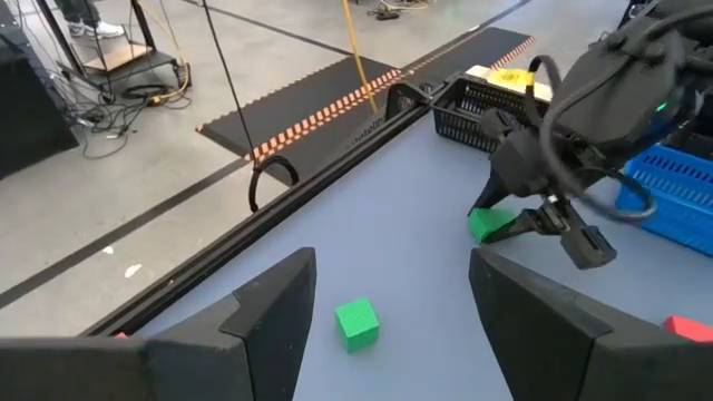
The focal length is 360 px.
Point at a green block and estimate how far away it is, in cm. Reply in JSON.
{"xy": [358, 322], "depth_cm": 30.1}
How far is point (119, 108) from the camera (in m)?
2.317
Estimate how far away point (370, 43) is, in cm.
325.0
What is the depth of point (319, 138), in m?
2.081
